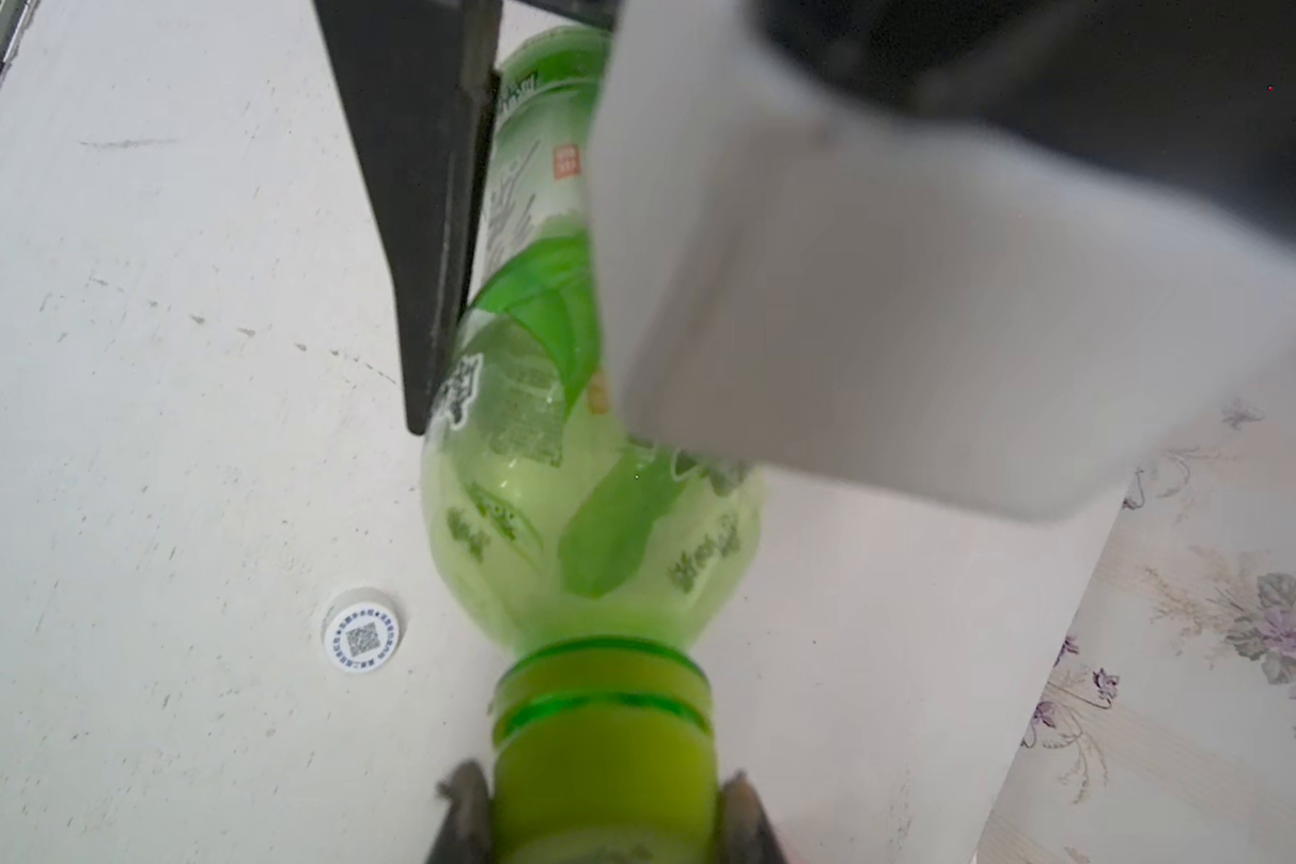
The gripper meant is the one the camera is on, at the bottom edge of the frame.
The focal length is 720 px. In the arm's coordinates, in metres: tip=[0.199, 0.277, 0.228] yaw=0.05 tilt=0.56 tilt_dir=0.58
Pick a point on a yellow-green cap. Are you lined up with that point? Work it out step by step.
Yellow-green cap: pixel (600, 819)
Going straight down, the gripper lands at: (607, 821)
Offset right in the image ≈ -0.007 m
Offset up in the image ≈ 0.009 m
Image right, in the arm's axes = (cos(yaw), sin(yaw)) = (cos(0.05), sin(0.05)) = (0.999, 0.050)
Image up, in the arm's axes = (-sin(yaw), cos(yaw)) = (-0.050, 0.999)
Move = offset right · image right + offset up · image up = -0.007 · (0.999, 0.050) + 0.009 · (-0.050, 0.999) = (-0.007, 0.009) m
Target = tip + move = (0.199, 0.277) + (-0.007, 0.009) = (0.192, 0.286) m
Distance to move = √((-0.007)² + 0.009²) = 0.011 m
Lined up (within 0.02 m)? 0.011 < 0.02, so yes
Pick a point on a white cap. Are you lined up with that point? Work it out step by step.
White cap: pixel (362, 638)
Going straight down, the gripper lands at: (607, 821)
Offset right in the image ≈ 0.004 m
Offset up in the image ≈ -0.080 m (as if seen from straight overhead; perspective puts the point's pixel above the landing spot)
Image right, in the arm's axes = (cos(yaw), sin(yaw)) = (cos(0.05), sin(0.05)) = (0.999, 0.050)
Image up, in the arm's axes = (-sin(yaw), cos(yaw)) = (-0.050, 0.999)
Move = offset right · image right + offset up · image up = 0.004 · (0.999, 0.050) + (-0.080) · (-0.050, 0.999) = (0.008, -0.080) m
Target = tip + move = (0.199, 0.277) + (0.008, -0.080) = (0.207, 0.197) m
Distance to move = √(0.008² + (-0.080)²) = 0.080 m
Lined up (within 0.02 m)? 0.080 ≥ 0.02, so no
